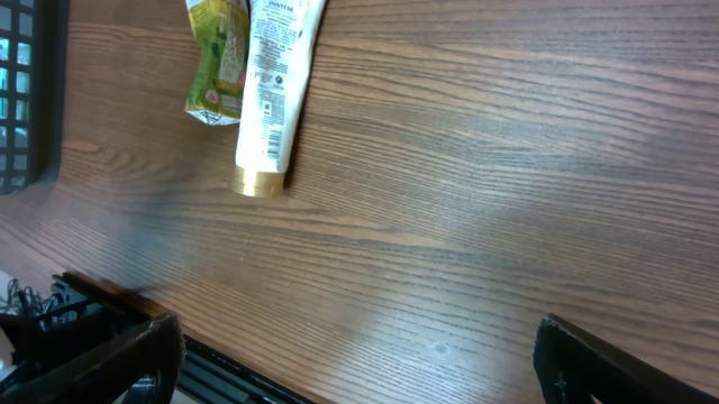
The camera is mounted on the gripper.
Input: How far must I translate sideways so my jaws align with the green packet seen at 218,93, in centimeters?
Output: 13.8 centimeters left
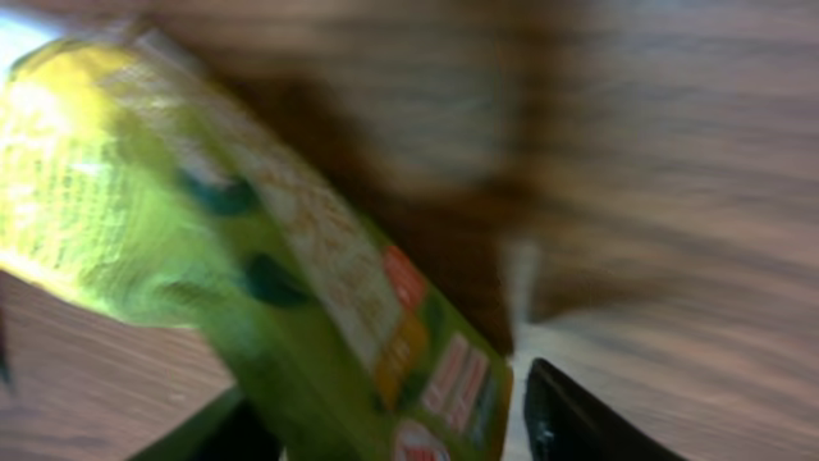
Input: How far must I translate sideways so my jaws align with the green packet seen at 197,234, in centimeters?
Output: 3.3 centimeters left
